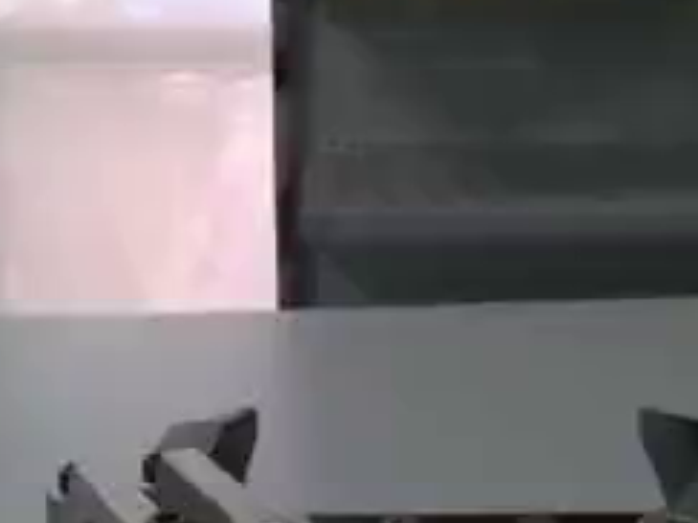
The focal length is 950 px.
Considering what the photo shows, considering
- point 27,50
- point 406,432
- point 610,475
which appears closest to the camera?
point 610,475

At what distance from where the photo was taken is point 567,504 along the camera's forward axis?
0.411m

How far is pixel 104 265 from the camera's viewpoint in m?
1.793

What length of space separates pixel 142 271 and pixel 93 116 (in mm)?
298

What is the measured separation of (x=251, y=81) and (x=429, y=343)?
117.6cm

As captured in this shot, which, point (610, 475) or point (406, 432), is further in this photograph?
point (406, 432)

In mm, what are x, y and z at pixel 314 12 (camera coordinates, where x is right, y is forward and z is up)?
(-52, 1472, 391)

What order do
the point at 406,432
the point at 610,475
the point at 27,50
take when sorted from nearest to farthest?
the point at 610,475, the point at 406,432, the point at 27,50

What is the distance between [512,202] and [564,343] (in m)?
0.648

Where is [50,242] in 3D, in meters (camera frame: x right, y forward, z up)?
(-0.552, 1.791, 0.037)

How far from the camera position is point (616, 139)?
1546 millimetres

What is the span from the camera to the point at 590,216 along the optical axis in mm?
1182

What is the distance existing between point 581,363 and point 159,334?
0.264 m

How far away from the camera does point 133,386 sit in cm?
53.9

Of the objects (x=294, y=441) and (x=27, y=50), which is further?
(x=27, y=50)

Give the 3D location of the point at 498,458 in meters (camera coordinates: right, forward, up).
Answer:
(0.071, 0.451, -0.092)

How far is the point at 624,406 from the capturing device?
1.649 ft

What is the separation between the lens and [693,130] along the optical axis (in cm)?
154.8

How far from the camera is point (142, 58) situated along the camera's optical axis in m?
1.682

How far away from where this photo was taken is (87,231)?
1778 mm

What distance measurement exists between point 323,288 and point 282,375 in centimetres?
100.7

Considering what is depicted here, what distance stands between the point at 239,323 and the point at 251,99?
1120mm

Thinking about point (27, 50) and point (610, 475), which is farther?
point (27, 50)
